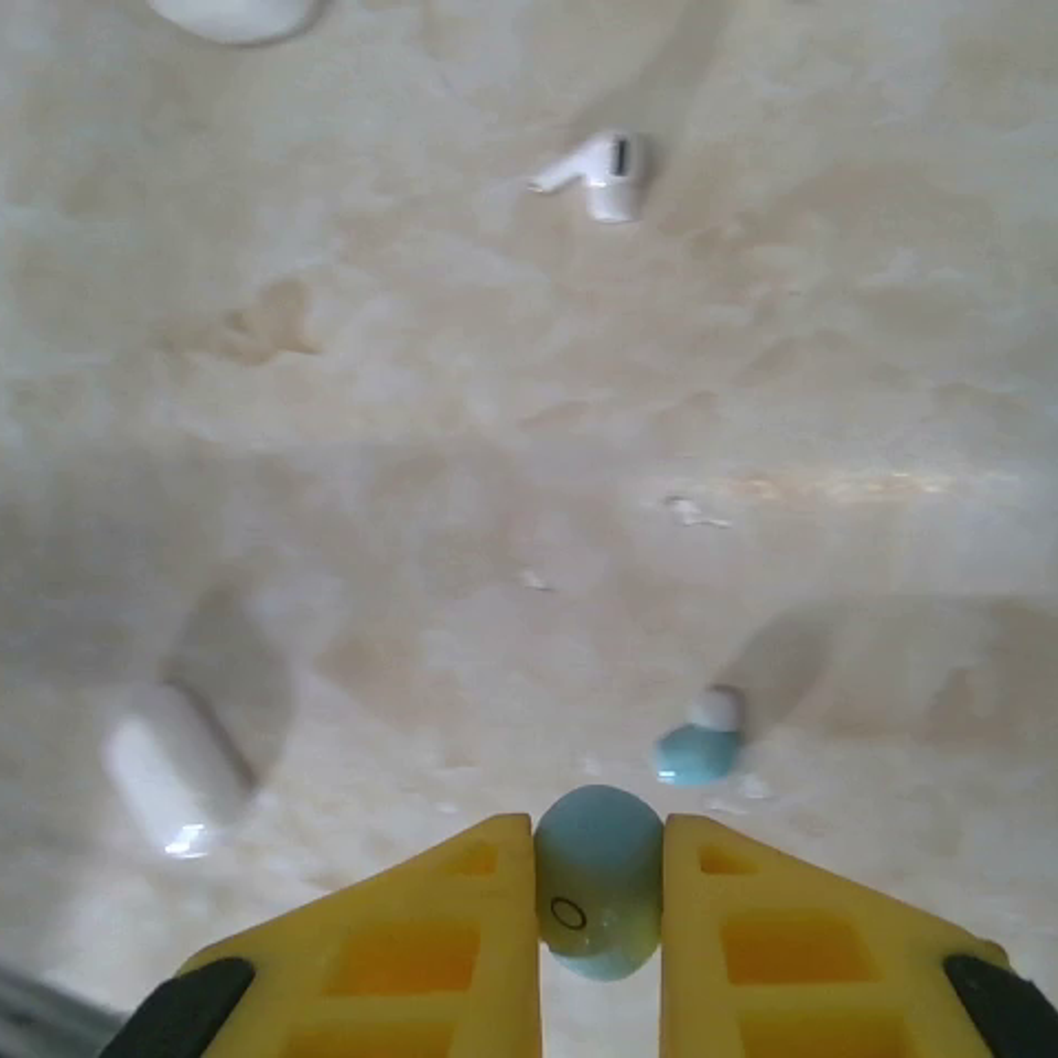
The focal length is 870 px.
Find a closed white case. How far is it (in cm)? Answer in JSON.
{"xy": [175, 772], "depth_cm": 29.9}
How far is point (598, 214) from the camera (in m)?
0.22
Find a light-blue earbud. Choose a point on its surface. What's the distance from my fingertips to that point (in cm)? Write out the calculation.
Where the fingertips would meet: pixel (592, 865), depth ≈ 9.3 cm
Light-blue earbud: pixel (598, 889), depth ≈ 8.6 cm
Ahead = object depth − fingertip depth = 8.6 − 9.3 = -0.7 cm
Right of the fingertips ≈ 0.1 cm
Down from the fingertips ≈ -0.1 cm
Distance = √(ahead² + right² + down²) = √((-0.7)² + 0.1² + (-0.1)²) = 0.7 cm
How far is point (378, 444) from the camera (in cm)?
27.1
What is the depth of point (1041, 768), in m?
0.19
